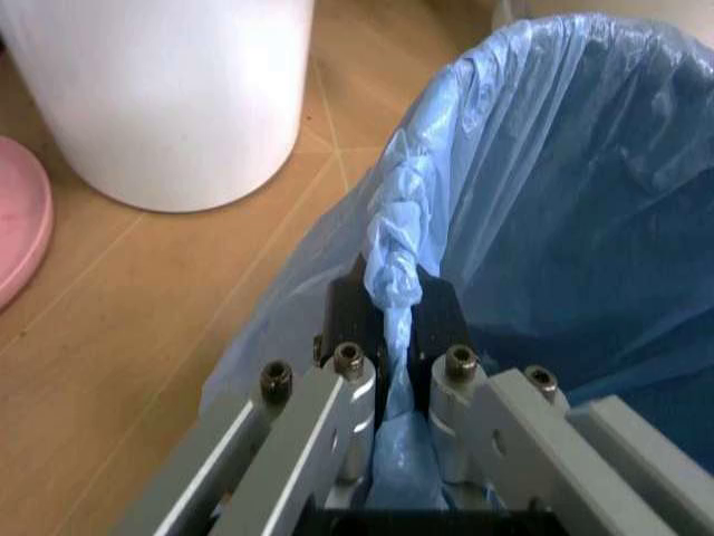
Is the crinkled light-blue bag @ 558,202 further away from the camera than point 436,92?
(1) No
(2) Yes

(2)

Is point 598,326 further away from the camera than point 433,89?
(1) Yes
(2) No

(1)

Is point 653,88 further away from the camera than point 191,377?
(1) No
(2) Yes

(1)

Is point 480,101 further away from the camera than point 498,203?
(1) No
(2) Yes

(1)

Give the 3D distance separating the crinkled light-blue bag @ 558,202 and point 480,101.
(1) 3 cm
(2) 5 cm
(3) 13 cm
(4) 8 cm

(4)

how far is it point 653,88 to point 598,326
(1) 16 cm
(2) 10 cm

(2)

